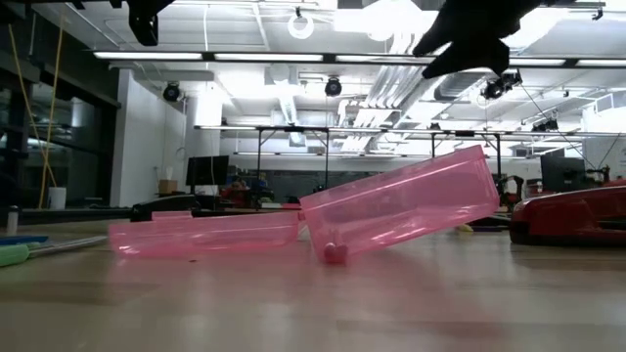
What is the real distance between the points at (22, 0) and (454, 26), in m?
0.493
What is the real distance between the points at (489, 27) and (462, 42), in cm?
3.1
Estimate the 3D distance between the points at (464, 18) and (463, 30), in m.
0.012
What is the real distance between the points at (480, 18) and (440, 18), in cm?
4.3
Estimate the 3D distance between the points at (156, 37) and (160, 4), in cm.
6.6
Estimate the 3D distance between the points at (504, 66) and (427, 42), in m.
0.129
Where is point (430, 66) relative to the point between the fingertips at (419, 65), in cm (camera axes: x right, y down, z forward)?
1.9, -0.3, 1.5
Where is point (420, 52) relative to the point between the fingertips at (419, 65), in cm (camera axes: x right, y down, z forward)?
-0.7, -0.5, -2.5
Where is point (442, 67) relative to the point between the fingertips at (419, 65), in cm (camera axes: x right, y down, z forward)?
3.1, 0.1, 0.8
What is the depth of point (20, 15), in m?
0.371
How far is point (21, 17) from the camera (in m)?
0.374
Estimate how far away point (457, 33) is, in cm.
32.5
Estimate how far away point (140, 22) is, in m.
0.451
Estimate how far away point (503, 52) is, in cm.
39.2
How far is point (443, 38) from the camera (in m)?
0.335
